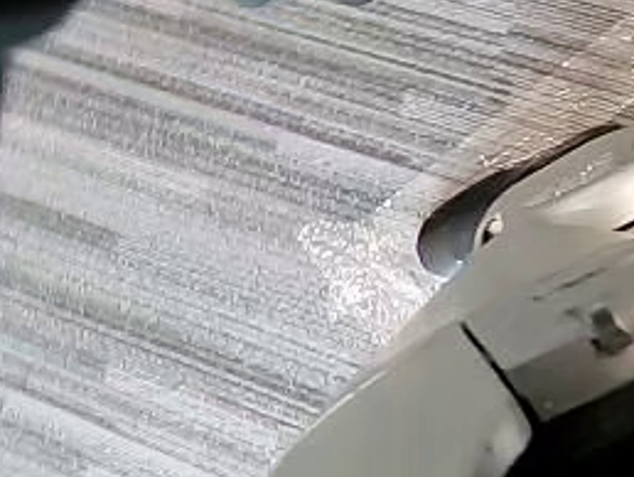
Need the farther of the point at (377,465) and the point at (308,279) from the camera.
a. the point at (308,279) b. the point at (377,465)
a
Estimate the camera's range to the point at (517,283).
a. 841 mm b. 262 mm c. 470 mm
b
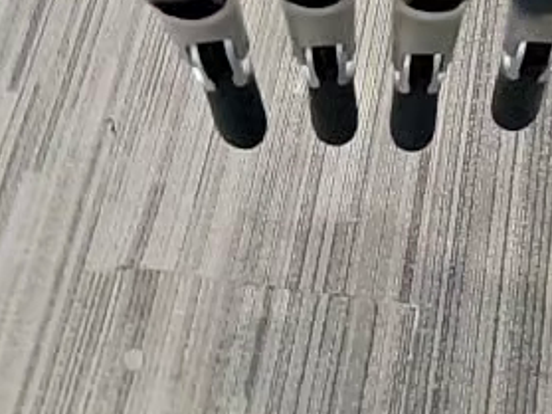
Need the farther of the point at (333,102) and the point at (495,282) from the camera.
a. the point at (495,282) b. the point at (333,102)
a
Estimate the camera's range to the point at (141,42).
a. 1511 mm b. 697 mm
b
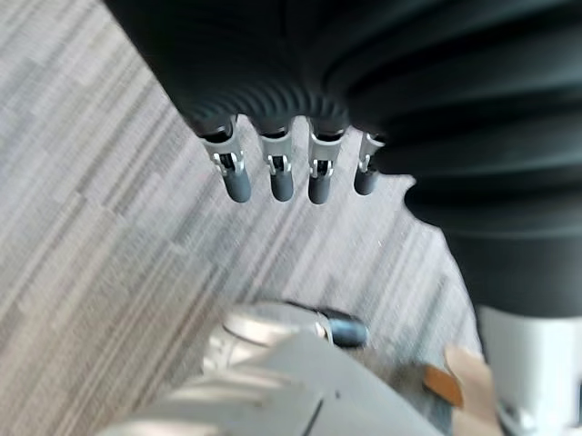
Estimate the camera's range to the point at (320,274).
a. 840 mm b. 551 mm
b
